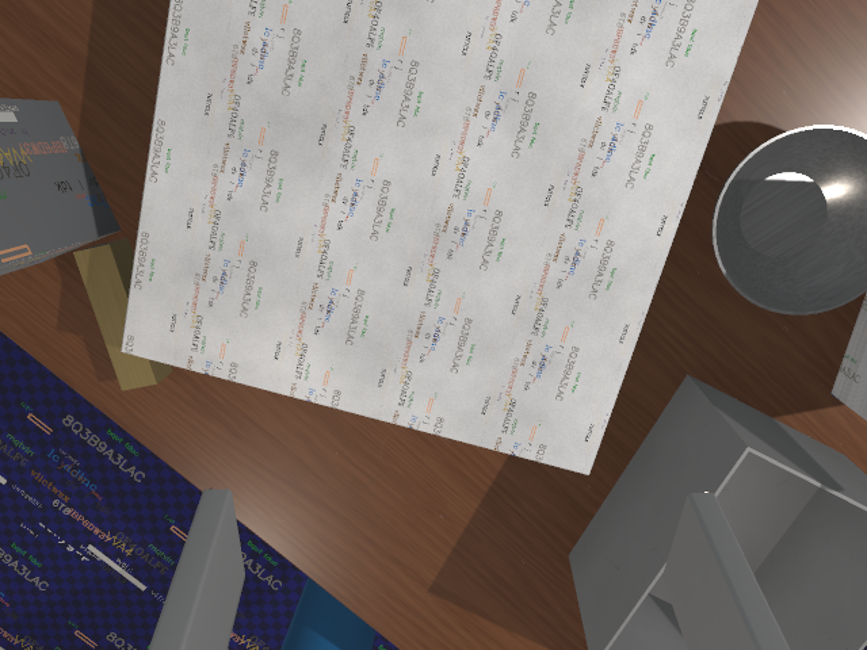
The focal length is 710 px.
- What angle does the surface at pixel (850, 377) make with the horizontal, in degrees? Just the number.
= 90
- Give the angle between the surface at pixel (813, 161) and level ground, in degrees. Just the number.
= 44
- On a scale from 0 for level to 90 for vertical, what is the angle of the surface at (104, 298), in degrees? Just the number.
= 0
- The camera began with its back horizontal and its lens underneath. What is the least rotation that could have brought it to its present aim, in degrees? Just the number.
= 16
